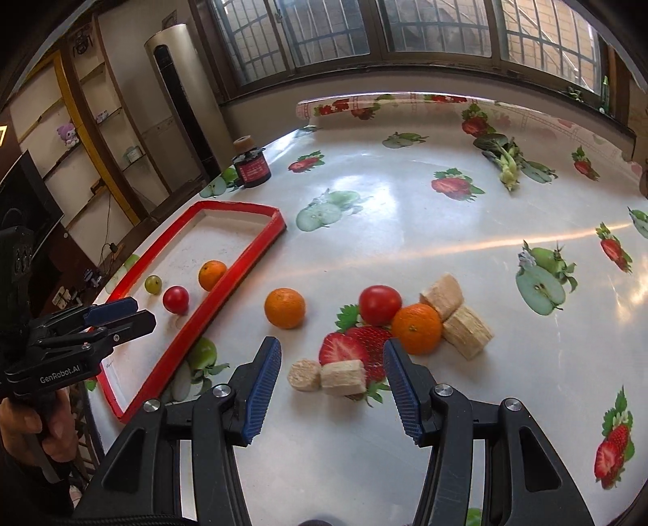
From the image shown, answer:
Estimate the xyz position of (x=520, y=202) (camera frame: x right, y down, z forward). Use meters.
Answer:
(0.252, -0.101, 0.249)

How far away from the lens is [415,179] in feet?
1.046

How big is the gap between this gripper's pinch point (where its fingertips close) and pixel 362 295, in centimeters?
6.9

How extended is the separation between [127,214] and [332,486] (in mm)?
2292

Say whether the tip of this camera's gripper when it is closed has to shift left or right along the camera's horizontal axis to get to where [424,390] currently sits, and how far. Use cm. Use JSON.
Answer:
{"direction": "right", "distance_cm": 3.2}

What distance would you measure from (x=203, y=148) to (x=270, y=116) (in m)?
0.586

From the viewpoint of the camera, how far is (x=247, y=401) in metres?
0.072

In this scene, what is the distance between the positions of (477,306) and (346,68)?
60.53 inches

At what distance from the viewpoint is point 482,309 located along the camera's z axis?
0.593 ft

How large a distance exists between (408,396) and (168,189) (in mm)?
2261

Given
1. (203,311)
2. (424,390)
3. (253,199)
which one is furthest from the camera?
(253,199)

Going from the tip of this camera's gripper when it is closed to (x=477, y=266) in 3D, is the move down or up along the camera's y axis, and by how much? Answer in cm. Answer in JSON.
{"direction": "up", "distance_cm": 4.8}

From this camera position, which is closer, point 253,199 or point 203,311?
point 203,311

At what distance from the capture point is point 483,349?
16.0 centimetres

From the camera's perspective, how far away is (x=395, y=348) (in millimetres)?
106

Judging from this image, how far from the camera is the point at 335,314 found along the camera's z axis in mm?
212

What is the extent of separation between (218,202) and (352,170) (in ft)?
0.706

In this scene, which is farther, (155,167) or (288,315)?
(155,167)

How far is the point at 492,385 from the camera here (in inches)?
5.56

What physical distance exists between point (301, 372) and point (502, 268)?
0.667ft

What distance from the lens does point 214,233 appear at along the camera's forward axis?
341 millimetres

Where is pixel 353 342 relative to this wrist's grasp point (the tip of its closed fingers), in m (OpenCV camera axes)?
(0.017, 0.014, 0.064)

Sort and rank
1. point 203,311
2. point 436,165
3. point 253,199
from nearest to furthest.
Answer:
1. point 203,311
2. point 436,165
3. point 253,199

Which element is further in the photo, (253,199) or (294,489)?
(253,199)

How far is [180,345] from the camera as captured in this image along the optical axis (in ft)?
0.653

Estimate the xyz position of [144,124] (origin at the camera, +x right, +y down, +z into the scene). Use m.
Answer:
(-1.568, -1.302, 1.349)

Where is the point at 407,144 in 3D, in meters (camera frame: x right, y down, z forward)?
(0.145, -0.255, 0.407)
